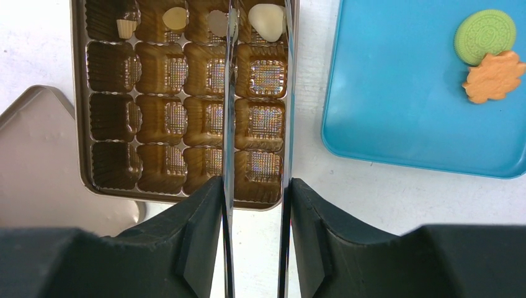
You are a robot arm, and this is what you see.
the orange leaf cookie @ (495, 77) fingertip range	220 mm
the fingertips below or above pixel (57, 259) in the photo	above
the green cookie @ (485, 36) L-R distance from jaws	190 mm to the right
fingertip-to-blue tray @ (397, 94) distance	174 mm
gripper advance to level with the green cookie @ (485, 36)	131 mm
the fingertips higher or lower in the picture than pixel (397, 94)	lower
